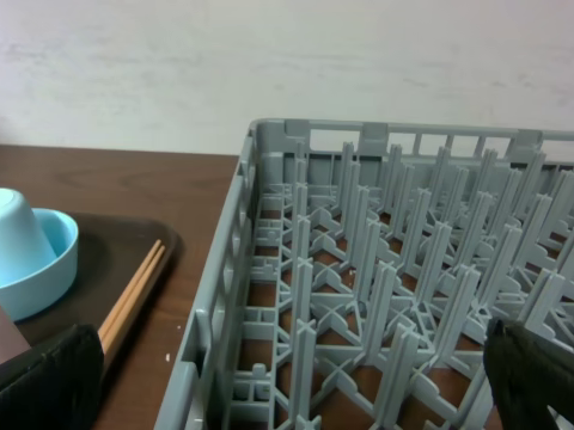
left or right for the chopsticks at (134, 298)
To grasp the chopsticks at (134, 298), the jaws have to slide left.
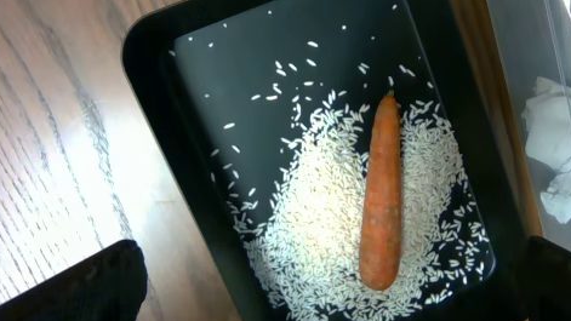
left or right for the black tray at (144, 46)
To grasp the black tray at (144, 46), the jaws have to slide left.
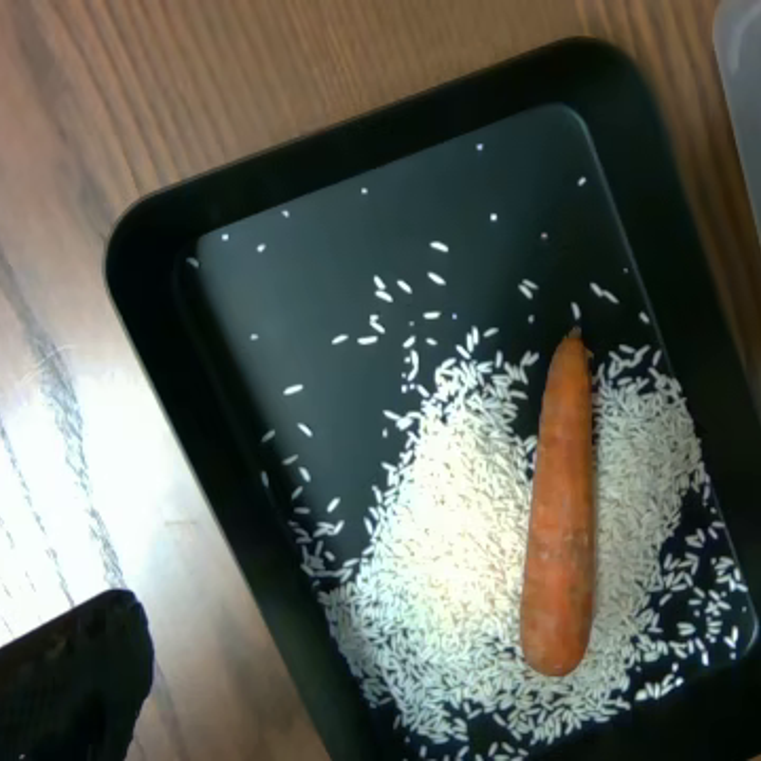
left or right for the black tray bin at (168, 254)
To grasp the black tray bin at (168, 254), the jaws have to slide left.
